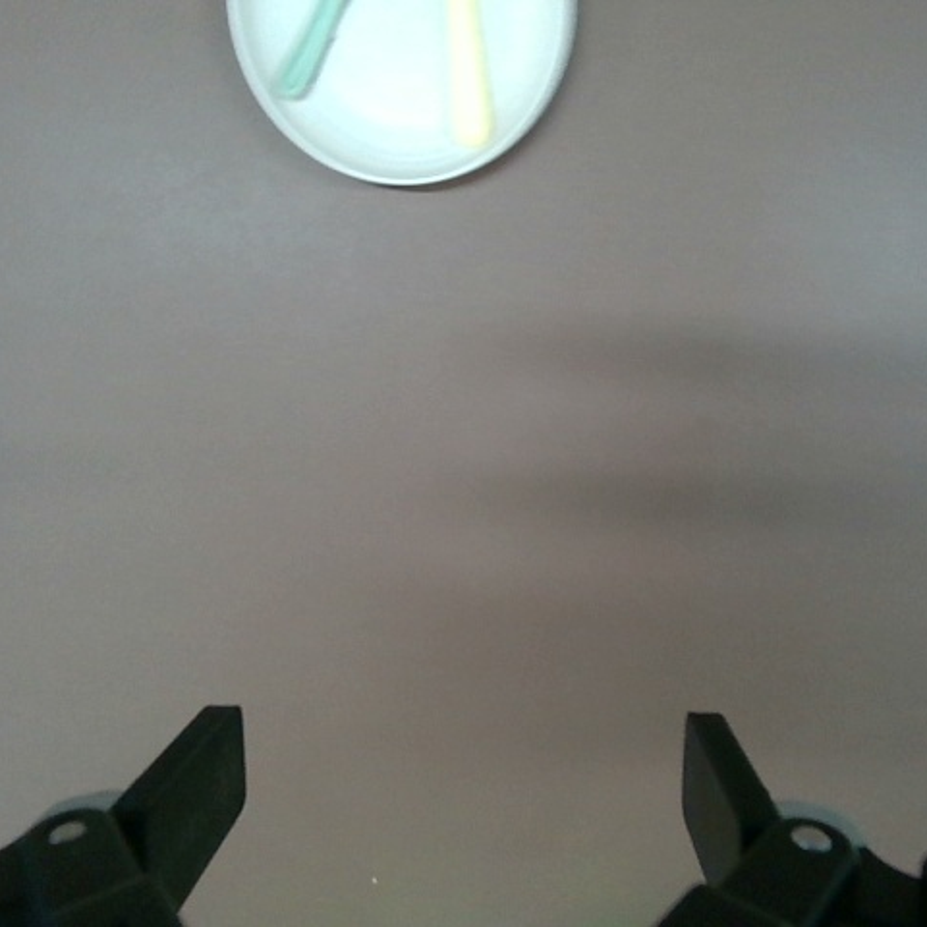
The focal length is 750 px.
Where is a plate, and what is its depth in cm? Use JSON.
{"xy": [425, 87], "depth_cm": 46.8}
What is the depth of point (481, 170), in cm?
48.3
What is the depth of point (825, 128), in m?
0.481
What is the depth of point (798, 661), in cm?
57.3
